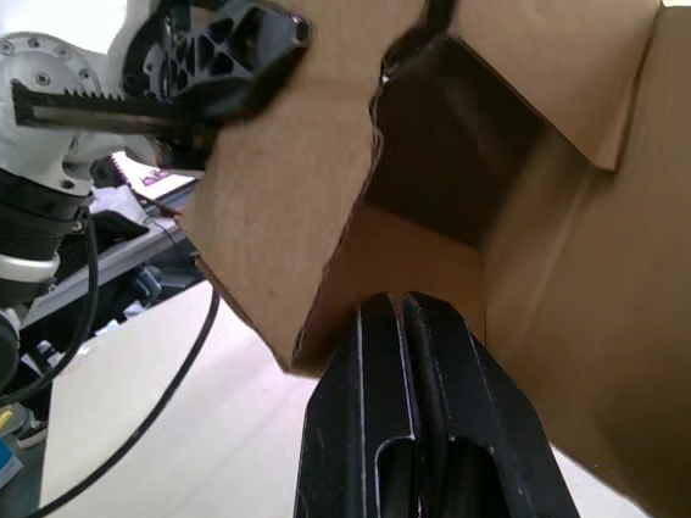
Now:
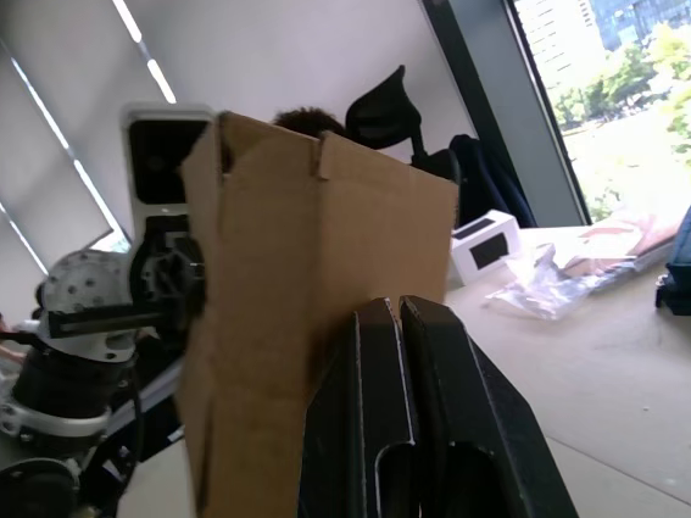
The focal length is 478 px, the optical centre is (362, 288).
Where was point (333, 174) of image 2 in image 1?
moved
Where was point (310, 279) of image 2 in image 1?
moved
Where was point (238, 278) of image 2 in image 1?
moved
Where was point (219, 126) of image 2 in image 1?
moved
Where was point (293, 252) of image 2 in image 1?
moved
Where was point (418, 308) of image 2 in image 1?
on the gripper
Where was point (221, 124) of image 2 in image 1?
moved
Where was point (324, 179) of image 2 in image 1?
moved
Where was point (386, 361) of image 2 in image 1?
on the gripper
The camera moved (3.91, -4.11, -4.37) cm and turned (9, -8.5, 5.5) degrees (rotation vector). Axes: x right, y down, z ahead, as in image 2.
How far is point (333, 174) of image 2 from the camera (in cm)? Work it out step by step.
In image 1: it moved, so can't triangulate
Depth by eye: about 9.3 cm
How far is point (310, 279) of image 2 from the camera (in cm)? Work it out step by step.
In image 1: it moved, so can't triangulate
Depth by eye: about 9.1 cm
